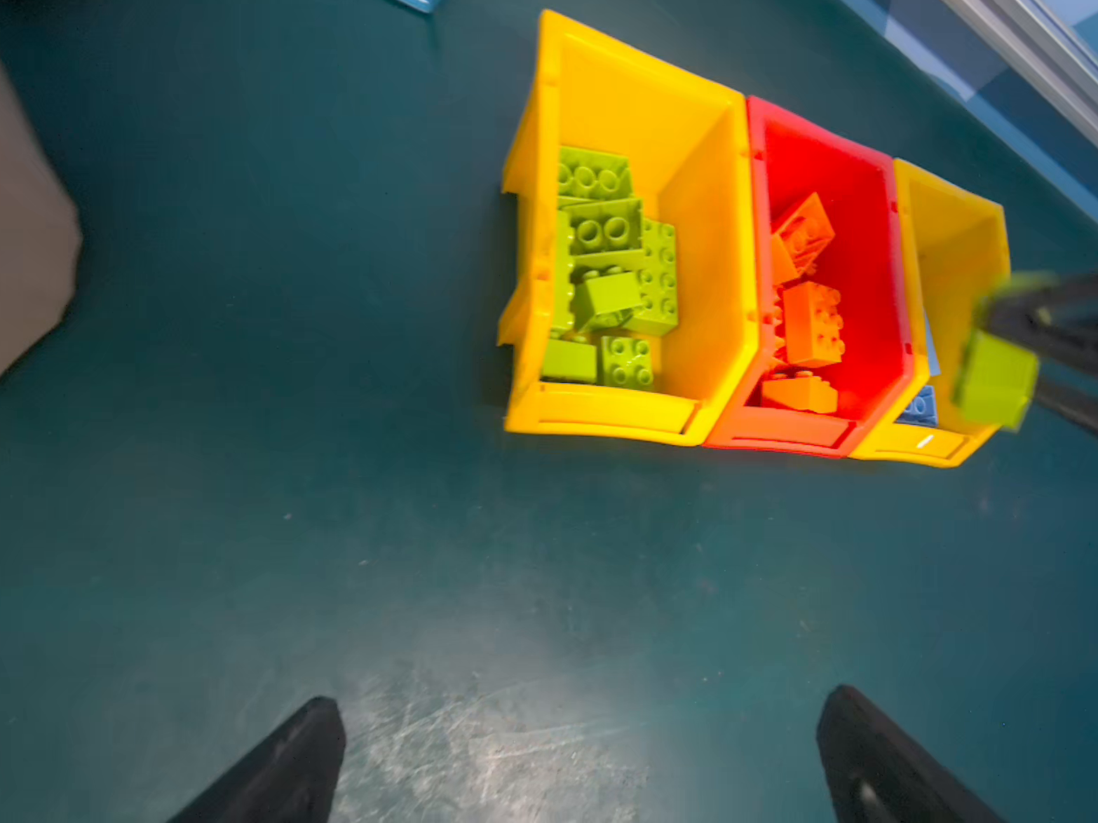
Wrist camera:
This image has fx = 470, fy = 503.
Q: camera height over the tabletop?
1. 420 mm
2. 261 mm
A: 2. 261 mm
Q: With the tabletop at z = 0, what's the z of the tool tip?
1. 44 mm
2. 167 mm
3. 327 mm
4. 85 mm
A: 2. 167 mm
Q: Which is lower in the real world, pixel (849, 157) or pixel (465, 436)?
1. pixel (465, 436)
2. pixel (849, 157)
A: 1. pixel (465, 436)
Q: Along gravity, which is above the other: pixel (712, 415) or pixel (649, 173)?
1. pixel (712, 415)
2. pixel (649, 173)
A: 1. pixel (712, 415)
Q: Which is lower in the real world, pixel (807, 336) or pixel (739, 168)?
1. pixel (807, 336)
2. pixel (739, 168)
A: 1. pixel (807, 336)
